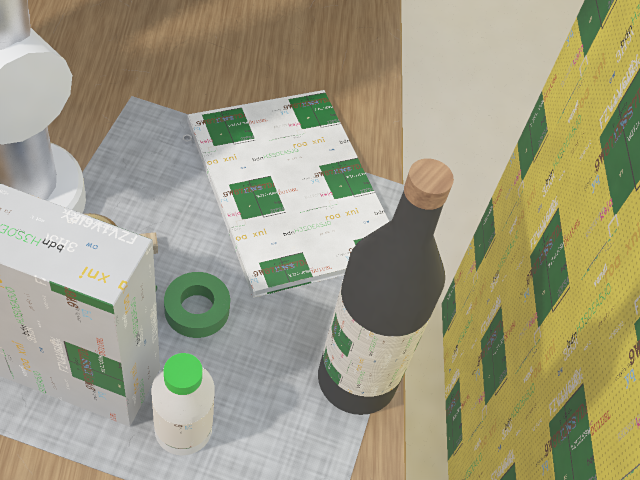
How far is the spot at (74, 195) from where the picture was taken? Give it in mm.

It's roughly 846 millimetres from the lens.

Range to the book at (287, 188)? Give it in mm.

The book at (287, 188) sits about 912 millimetres away.

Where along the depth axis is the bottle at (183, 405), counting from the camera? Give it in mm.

Maybe 676 millimetres.

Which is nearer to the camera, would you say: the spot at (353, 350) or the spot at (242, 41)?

the spot at (353, 350)

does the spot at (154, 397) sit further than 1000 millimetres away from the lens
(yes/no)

no

